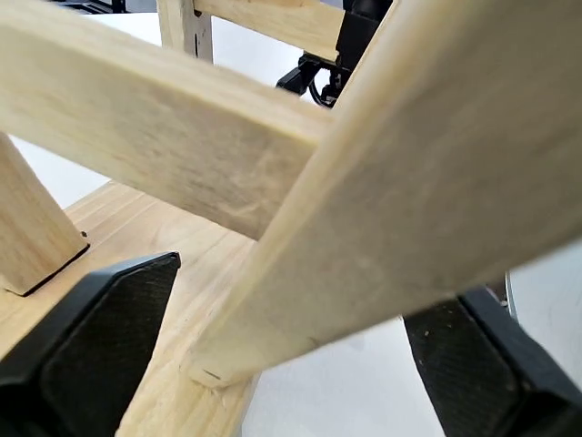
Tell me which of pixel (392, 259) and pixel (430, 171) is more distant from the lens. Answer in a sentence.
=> Of pixel (392, 259) and pixel (430, 171), the one with the larger depth is pixel (392, 259).
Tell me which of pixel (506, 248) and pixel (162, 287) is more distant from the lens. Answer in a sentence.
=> Of pixel (506, 248) and pixel (162, 287), the one with the larger depth is pixel (162, 287).
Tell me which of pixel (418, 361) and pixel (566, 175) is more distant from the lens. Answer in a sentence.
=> Of pixel (418, 361) and pixel (566, 175), the one with the larger depth is pixel (418, 361).
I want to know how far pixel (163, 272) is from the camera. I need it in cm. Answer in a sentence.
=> Pixel (163, 272) is at a depth of 8.5 cm.
